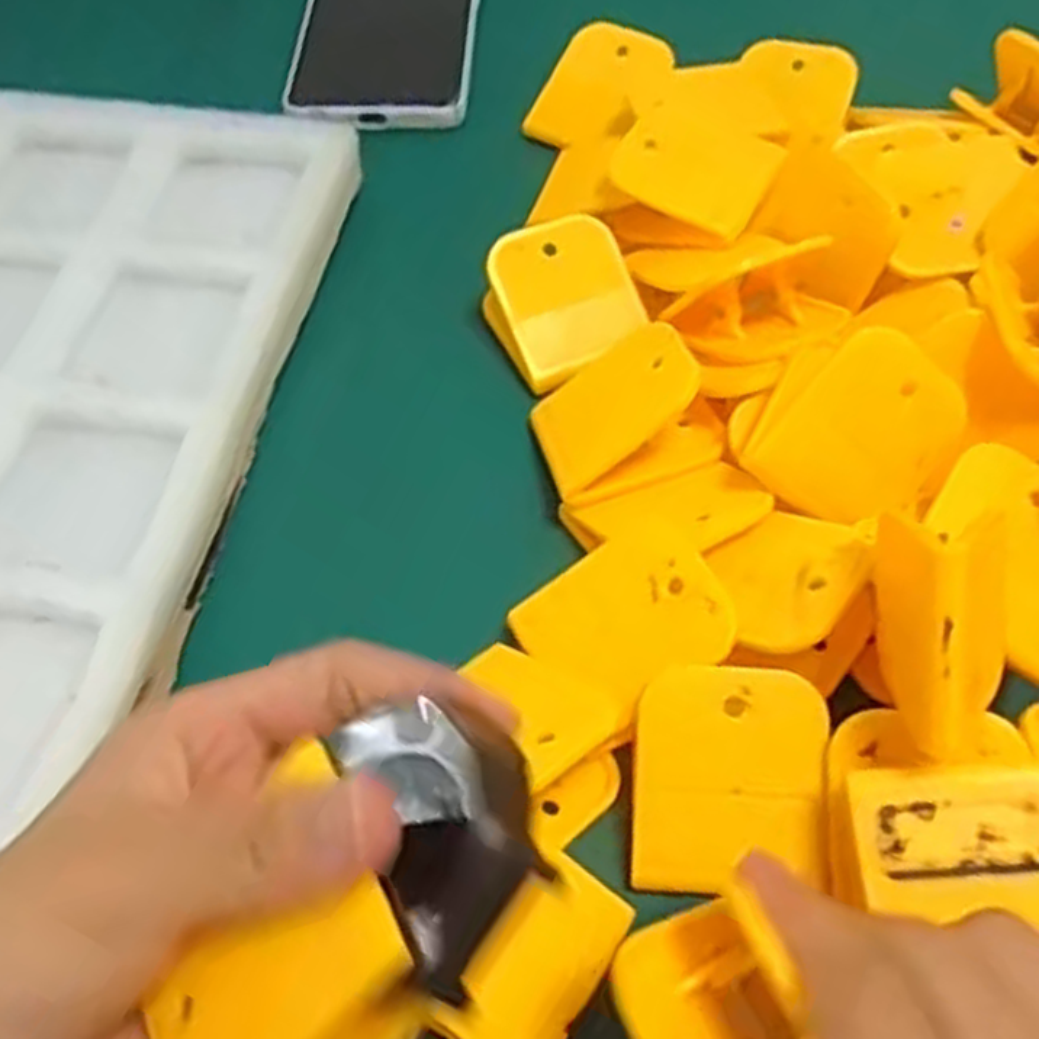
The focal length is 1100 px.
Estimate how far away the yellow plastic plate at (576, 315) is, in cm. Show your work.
Edges: (515, 230), (594, 358)
True size ≈ 5.2 cm
Size in pixels = sqrt((594 - 515)^2 + (358 - 230)^2) = 150 px
Distance from the camera = focal length * true size / size in pixels = 1100 * 5.2 / 150 = 38.1 cm
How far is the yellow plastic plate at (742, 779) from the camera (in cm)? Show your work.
Edges: (720, 665), (718, 894)
True size ≈ 5.7 cm
Size in pixels = sqrt((720 - 718)^2 + (894 - 665)^2) = 229 px
Distance from the camera = focal length * true size / size in pixels = 1100 * 5.7 / 229 = 27.4 cm
